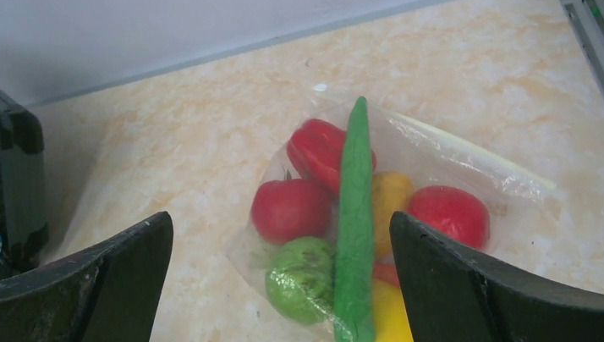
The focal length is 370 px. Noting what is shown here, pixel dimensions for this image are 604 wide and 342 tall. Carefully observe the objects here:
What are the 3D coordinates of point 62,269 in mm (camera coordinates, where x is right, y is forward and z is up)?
(-57, 85, -24)

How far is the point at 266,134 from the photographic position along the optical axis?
0.505 meters

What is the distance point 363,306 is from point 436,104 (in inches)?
10.78

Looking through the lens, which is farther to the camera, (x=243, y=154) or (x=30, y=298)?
(x=243, y=154)

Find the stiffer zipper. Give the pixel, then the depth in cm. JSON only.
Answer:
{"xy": [474, 153], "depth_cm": 39.8}

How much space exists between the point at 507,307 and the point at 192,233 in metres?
0.444

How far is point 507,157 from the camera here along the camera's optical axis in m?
0.389

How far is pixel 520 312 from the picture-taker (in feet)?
0.226

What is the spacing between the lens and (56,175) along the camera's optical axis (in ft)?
2.016

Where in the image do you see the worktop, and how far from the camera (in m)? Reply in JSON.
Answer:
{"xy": [186, 150], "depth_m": 0.539}

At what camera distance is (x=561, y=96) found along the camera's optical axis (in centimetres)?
39.8

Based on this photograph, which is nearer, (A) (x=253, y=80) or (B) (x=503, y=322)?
(B) (x=503, y=322)

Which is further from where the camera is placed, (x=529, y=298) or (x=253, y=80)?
(x=253, y=80)

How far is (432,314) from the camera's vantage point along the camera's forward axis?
4.29 inches

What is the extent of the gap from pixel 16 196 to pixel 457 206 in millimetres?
507

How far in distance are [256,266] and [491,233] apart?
250 mm

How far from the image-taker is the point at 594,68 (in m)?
0.410

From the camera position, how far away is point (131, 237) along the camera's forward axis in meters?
0.110

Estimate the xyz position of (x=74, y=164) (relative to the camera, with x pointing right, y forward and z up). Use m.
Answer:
(-0.391, 0.611, 0.011)
